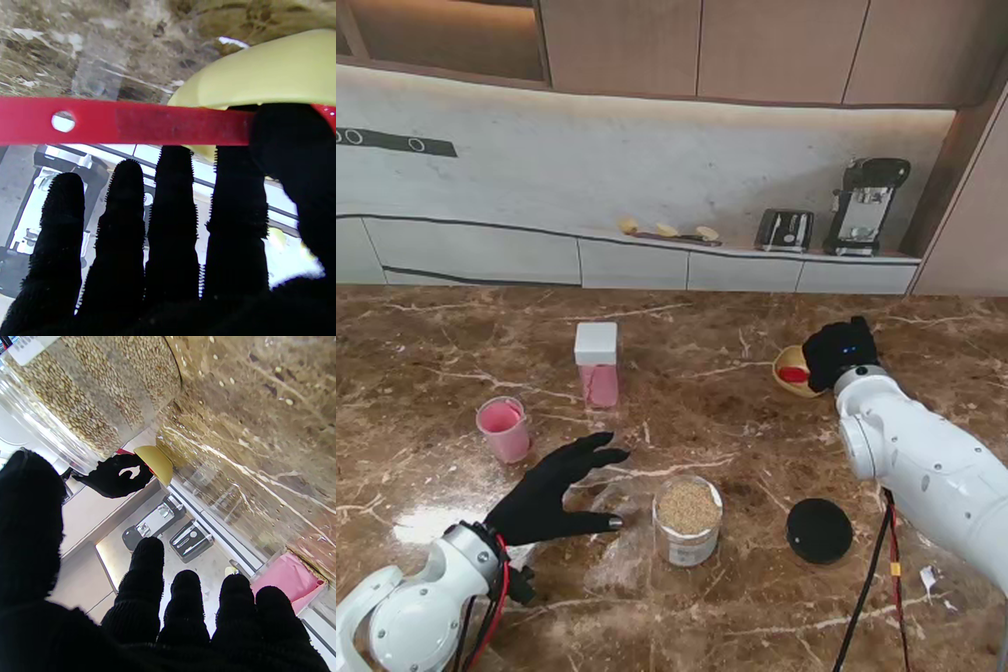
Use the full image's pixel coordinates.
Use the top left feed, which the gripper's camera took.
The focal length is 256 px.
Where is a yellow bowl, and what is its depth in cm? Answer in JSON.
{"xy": [299, 79], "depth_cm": 7.6}
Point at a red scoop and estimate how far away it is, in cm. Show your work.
Position in the image: (103, 122)
Opposite edges: (104, 100), (104, 143)
Span in the image = 143 − 100 = 43 px
True span ≈ 1.3 cm
Distance from the camera = focal length × true span ÷ span in the image = 256 × 1.3 ÷ 43 = 7.7 cm
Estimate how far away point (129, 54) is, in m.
0.143
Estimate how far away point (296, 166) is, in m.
0.070
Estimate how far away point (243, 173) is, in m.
0.108
